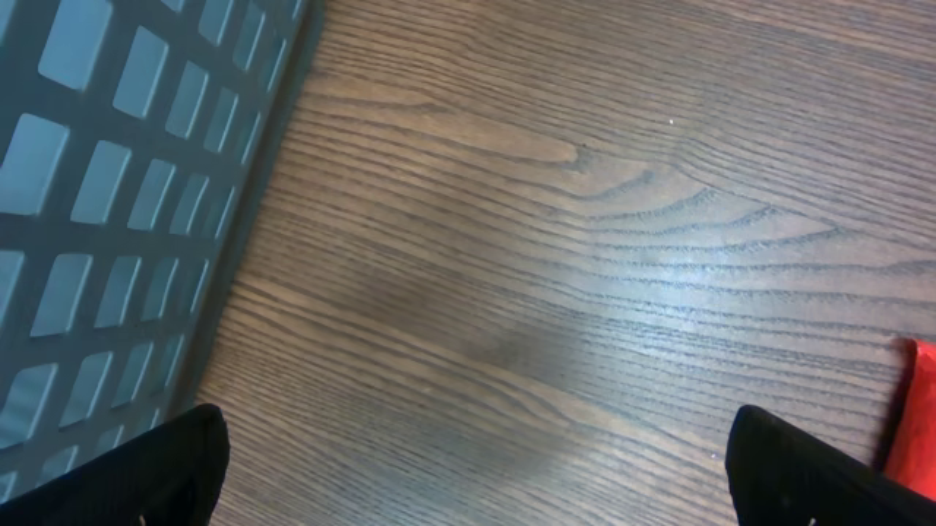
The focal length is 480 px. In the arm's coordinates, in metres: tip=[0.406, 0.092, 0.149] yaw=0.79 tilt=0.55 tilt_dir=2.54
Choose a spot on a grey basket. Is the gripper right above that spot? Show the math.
Grey basket: at (151, 82)
Spot straight below the gripper: (500, 352)
Offset right in the image ≈ -0.106 m
Offset up in the image ≈ 0.095 m
Image right, in the arm's axes = (cos(yaw), sin(yaw)) = (cos(0.79), sin(0.79)) = (0.704, 0.710)
Image up, in the arm's axes = (-sin(yaw), cos(yaw)) = (-0.710, 0.704)
Move = offset right × image right + offset up × image up = -0.106 × (0.704, 0.710) + 0.095 × (-0.710, 0.704) = (-0.142, -0.008) m
Target = tip + move = (0.406, 0.092) + (-0.142, -0.008) = (0.264, 0.084) m
Distance to move = √((-0.142)² + (-0.008)²) = 0.142 m
Lined up (within 0.02 m)? 0.142 ≥ 0.02, so no
